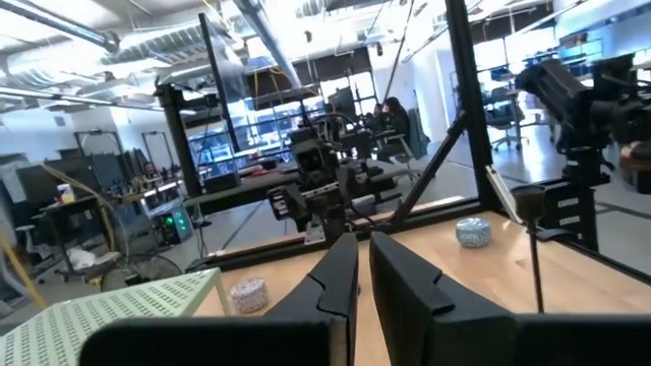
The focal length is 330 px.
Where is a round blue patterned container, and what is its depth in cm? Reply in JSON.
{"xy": [473, 228], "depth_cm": 59.5}
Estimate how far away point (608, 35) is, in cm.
395.9
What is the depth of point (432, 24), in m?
4.29
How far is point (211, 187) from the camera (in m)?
1.14
